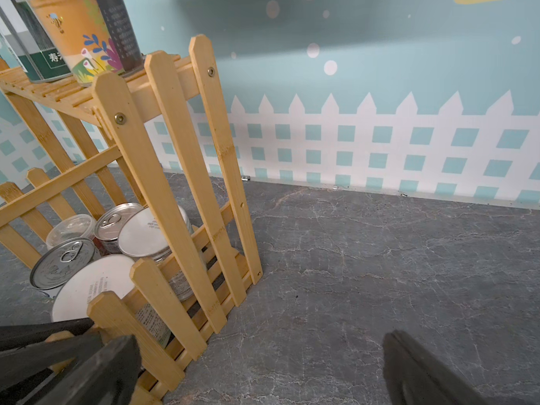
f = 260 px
**Would you say the spot at pixel (486,197) is behind the spot at pixel (80,28), depth-wise, from the camera's view? (Y/N)**
Y.

**how far between the spot at pixel (486,197) and the spot at pixel (80,28)
Round it. Say it as you would aloud.**
Sixty-one centimetres.

**distance camera the spot at pixel (354,197)
Round it. Say it as you would aloud.**
Fifty centimetres.

**How far is it from the spot at pixel (354,197) over to the spot at pixel (419,325)? Round it. Say it as you would aloud.**
Twenty-three centimetres.

